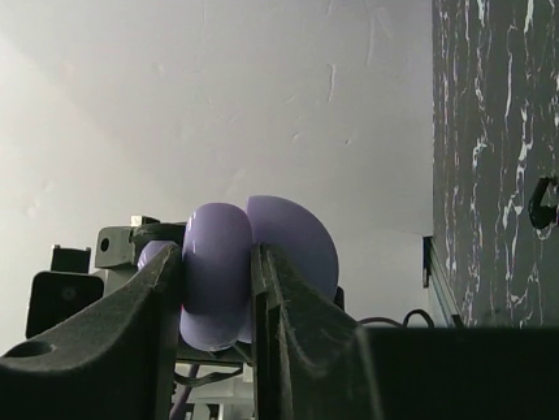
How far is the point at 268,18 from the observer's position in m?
0.75

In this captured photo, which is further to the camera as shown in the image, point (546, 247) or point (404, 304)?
point (404, 304)

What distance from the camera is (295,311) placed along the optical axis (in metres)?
0.09

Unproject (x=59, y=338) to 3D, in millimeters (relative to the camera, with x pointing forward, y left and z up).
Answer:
(77, 34, -20)

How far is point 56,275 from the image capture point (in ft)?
0.96

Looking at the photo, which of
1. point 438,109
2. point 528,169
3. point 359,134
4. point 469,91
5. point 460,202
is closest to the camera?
point 528,169

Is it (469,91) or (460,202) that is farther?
(460,202)

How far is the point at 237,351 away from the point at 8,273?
0.90 m

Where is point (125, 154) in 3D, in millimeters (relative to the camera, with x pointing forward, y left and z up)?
(849, 261, 95)

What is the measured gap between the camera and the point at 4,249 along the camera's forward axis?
0.95 metres

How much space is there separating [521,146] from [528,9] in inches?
3.67

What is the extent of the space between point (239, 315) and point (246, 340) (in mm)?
17

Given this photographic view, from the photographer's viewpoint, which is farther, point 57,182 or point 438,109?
point 57,182

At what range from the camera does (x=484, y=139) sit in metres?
0.48

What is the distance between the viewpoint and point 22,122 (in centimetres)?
84.9

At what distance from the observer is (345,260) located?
2.876 feet

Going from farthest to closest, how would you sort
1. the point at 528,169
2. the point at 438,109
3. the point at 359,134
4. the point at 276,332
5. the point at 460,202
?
the point at 359,134
the point at 438,109
the point at 460,202
the point at 528,169
the point at 276,332

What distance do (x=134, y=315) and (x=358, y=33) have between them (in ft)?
2.37

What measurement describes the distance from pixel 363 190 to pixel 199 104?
29.5cm

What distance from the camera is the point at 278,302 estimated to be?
0.10m

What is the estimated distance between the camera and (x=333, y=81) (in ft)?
2.52

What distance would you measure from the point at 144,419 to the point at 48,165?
887 millimetres

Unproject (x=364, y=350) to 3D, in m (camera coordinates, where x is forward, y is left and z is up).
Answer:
(0.040, -0.007, -0.011)
